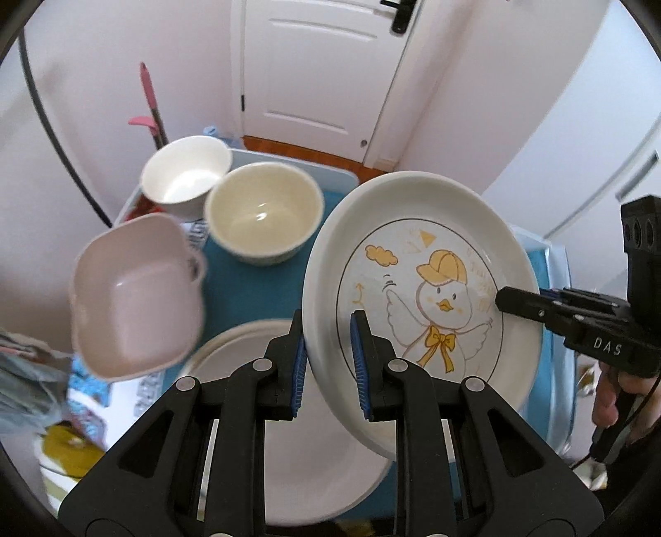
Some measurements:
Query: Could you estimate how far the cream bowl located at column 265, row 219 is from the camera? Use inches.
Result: Roughly 11.5 inches.
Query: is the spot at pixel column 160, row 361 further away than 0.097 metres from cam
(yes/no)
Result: yes
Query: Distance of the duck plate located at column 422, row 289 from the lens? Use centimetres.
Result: About 16.0 centimetres.
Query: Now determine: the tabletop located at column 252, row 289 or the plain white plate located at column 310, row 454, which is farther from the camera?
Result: Looks like the tabletop.
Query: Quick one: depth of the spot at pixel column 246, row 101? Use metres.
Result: Its depth is about 1.199 metres.
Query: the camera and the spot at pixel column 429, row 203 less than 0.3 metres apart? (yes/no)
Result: yes
